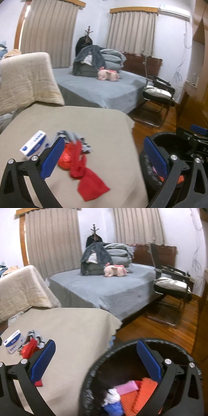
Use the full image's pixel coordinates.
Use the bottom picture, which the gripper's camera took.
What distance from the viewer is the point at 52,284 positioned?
1.65m

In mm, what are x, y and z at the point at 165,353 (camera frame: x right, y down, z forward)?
(207, 136, 268)

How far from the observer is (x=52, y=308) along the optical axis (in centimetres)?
53.3

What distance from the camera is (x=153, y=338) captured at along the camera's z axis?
29.1cm

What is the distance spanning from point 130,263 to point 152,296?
62.9cm

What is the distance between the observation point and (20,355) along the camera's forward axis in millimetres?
255

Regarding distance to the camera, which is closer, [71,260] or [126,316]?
[126,316]

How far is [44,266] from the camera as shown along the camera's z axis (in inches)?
76.55

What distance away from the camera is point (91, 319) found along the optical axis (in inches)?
16.94

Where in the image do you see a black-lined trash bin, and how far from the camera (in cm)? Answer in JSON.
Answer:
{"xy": [128, 350], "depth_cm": 28.6}

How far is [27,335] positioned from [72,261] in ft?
8.49

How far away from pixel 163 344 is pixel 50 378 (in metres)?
0.36

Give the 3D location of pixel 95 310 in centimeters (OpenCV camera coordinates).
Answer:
(-4.3, -0.6, 47.9)

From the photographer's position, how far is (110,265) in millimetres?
1294

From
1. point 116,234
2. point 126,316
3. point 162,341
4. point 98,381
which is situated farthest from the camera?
point 116,234

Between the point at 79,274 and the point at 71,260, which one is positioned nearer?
the point at 79,274

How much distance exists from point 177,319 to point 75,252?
2.73 metres

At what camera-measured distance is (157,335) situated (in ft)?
3.09

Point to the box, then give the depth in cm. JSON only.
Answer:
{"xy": [13, 342], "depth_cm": 26.2}
